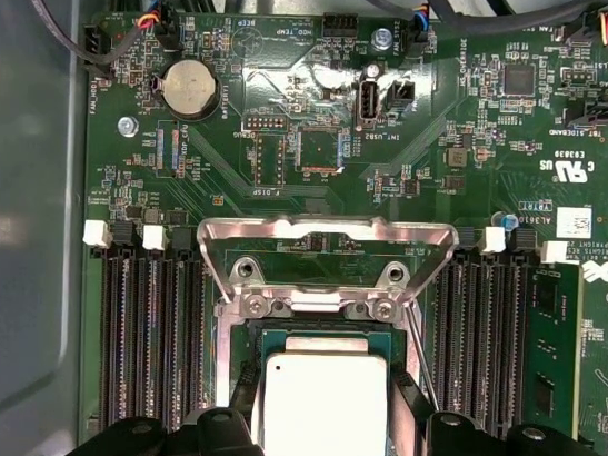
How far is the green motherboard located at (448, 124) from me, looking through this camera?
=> 16.6 centimetres
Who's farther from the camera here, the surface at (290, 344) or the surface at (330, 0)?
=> the surface at (330, 0)
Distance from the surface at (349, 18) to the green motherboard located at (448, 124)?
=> 5.3 centimetres
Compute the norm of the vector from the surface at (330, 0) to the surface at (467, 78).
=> 6.4 centimetres
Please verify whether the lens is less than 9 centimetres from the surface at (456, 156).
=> nope
